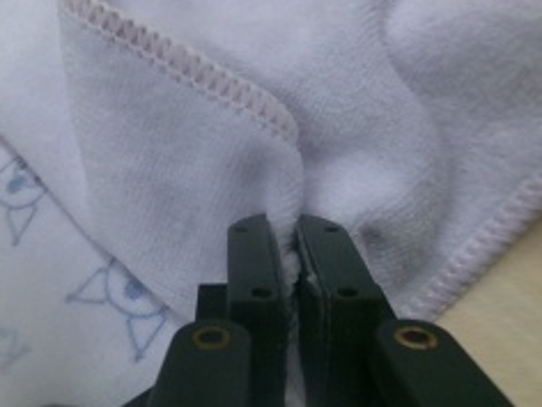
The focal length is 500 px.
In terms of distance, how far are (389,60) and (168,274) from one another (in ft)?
0.25

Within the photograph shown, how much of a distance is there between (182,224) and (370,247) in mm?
45

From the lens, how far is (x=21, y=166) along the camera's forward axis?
0.534 feet

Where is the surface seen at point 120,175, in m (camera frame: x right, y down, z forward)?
(-0.039, -0.007, 0.126)

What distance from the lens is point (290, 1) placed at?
15.7 cm

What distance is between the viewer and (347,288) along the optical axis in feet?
0.26

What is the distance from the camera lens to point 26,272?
0.478 feet

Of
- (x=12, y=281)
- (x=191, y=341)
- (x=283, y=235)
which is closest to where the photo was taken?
(x=191, y=341)

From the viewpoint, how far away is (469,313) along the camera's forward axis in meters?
0.12

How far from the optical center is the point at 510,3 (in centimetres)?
11.4

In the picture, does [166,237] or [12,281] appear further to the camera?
[12,281]

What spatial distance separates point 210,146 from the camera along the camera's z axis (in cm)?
11.9

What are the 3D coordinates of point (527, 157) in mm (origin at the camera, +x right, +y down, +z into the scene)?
(58, -10, 119)

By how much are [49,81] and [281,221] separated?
0.332 ft

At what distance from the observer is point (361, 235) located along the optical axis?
11.5 centimetres

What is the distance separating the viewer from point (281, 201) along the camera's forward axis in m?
0.12

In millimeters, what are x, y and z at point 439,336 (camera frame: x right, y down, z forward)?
(24, 19, 71)

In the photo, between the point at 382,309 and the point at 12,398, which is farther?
the point at 12,398

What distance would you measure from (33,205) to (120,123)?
0.179ft

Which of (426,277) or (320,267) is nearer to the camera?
(320,267)

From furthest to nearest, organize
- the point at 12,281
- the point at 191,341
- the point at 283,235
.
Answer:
the point at 12,281
the point at 283,235
the point at 191,341

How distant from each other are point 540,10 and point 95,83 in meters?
0.10

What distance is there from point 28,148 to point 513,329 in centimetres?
15.1
